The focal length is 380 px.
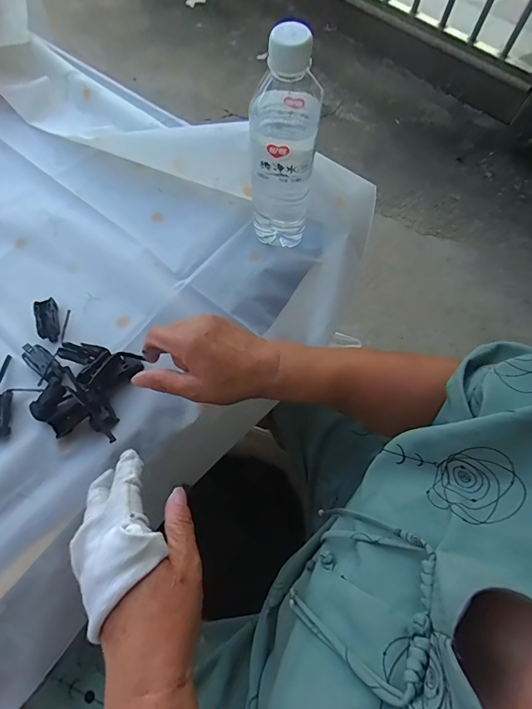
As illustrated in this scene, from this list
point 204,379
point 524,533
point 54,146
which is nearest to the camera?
point 524,533

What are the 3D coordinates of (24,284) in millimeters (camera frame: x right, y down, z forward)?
(-279, -81, 441)

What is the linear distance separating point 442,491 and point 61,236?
48.1 cm

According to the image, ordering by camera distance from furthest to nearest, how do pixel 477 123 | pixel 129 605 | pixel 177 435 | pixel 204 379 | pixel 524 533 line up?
pixel 477 123, pixel 177 435, pixel 204 379, pixel 129 605, pixel 524 533

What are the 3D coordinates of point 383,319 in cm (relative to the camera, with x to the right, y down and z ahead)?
(31.9, -9.6, 104.1)

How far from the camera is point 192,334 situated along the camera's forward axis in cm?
31.4

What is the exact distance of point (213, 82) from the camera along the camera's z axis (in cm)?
139.2

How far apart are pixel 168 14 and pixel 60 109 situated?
1.487m

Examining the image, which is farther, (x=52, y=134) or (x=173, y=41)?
(x=173, y=41)

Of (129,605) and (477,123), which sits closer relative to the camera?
(129,605)

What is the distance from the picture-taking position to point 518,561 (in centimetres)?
20.2

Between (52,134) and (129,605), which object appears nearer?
(129,605)

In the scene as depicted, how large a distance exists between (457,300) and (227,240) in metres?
0.834

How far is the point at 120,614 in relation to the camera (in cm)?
24.1

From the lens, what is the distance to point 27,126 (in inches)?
20.63

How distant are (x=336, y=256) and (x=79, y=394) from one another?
0.306m

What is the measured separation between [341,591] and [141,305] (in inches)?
13.18

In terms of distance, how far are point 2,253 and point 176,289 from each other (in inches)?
8.43

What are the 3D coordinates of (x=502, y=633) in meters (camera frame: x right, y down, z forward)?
(0.121, 0.143, 0.195)

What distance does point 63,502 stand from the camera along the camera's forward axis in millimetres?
347

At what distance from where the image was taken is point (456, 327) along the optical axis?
102.9 cm

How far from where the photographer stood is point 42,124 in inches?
20.67

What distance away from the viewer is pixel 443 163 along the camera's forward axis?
4.240 feet
